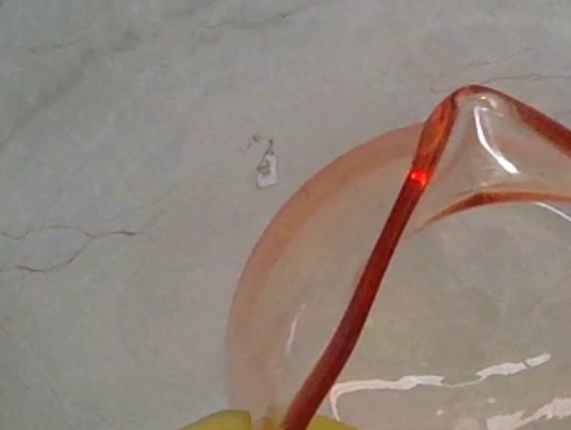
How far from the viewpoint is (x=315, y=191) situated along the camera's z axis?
17.5 centimetres

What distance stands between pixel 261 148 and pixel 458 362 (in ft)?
0.23

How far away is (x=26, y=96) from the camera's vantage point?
0.18 meters

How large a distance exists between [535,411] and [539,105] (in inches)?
2.91

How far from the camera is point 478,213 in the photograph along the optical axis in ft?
0.56

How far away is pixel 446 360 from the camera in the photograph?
0.17m

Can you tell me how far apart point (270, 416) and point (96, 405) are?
0.149 feet

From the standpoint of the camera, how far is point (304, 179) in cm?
17.5

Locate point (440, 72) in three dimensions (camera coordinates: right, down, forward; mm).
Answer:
(38, -34, 171)

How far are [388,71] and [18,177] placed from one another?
98mm

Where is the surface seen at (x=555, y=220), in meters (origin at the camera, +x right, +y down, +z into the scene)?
(0.065, 0.001, 0.171)

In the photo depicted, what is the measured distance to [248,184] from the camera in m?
0.18

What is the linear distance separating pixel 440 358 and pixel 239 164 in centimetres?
6.8

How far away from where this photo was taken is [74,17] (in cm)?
17.6

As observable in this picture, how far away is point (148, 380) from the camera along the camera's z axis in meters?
0.18

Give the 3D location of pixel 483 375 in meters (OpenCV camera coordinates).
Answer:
(0.048, 0.039, 0.174)

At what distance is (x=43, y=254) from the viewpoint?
0.595 feet
